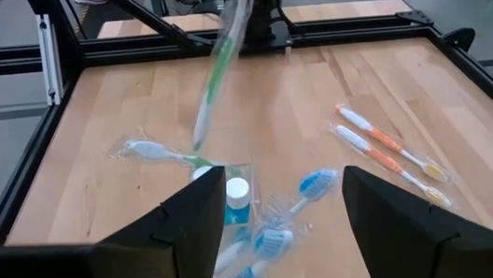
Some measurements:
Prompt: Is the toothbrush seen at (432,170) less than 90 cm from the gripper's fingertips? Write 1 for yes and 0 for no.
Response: 1

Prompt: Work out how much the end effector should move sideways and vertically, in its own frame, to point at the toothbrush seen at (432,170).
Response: right: 21.9 cm, down: 13.9 cm

